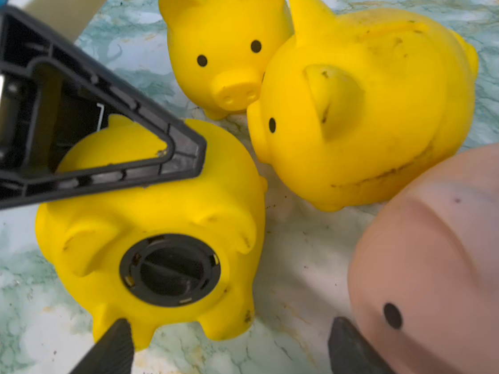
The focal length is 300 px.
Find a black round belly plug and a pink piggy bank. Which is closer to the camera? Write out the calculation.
Black round belly plug: at (169, 275), depth ≈ 13.1 cm
Pink piggy bank: at (492, 273), depth ≈ 8.1 cm
Comparison: 8.1 < 13.1
Answer: pink piggy bank
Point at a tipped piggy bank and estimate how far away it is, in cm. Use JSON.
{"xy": [149, 222], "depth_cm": 11.7}
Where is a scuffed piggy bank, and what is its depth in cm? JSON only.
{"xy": [372, 102], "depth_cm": 13.5}
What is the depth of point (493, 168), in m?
0.104
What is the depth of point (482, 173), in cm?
10.4
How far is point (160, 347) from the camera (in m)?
0.179
